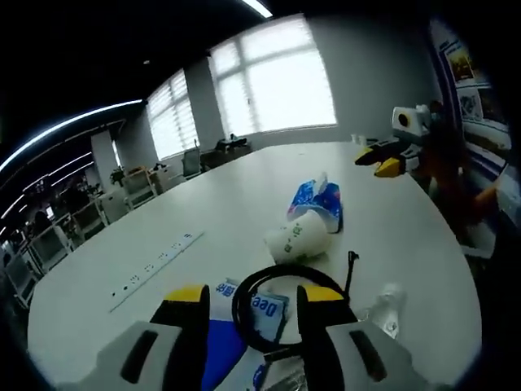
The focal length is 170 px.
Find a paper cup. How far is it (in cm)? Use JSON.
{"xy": [304, 238], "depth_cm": 22.8}
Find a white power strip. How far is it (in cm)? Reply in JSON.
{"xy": [143, 274], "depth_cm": 27.8}
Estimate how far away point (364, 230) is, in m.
0.28
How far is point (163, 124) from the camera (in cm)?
317.7
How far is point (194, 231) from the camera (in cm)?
40.7
